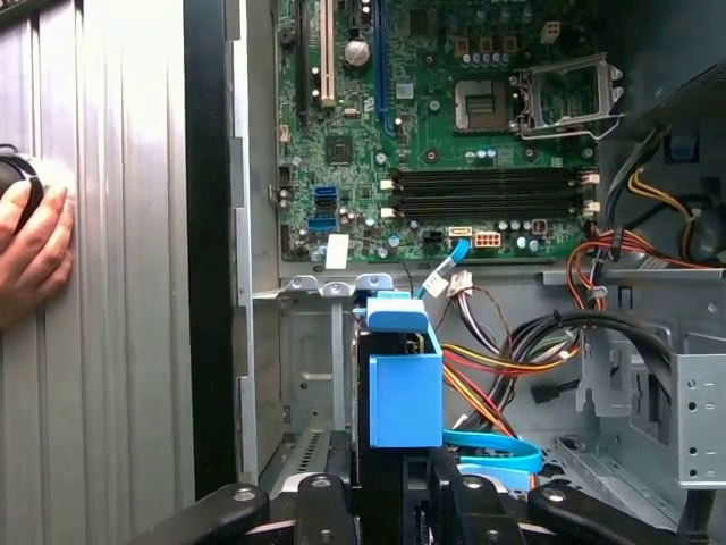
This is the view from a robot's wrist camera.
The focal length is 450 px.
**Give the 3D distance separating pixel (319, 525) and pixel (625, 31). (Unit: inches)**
I get 14.4 in.

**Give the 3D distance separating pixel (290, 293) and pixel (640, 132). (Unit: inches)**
I get 11.5 in.

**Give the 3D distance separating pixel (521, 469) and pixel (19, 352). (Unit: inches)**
I get 16.2 in.

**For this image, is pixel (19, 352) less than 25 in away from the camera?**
Yes.

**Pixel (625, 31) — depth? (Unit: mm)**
It's roughly 309 mm from the lens.

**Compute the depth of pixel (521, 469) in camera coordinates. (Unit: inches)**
It's 7.7 in away.

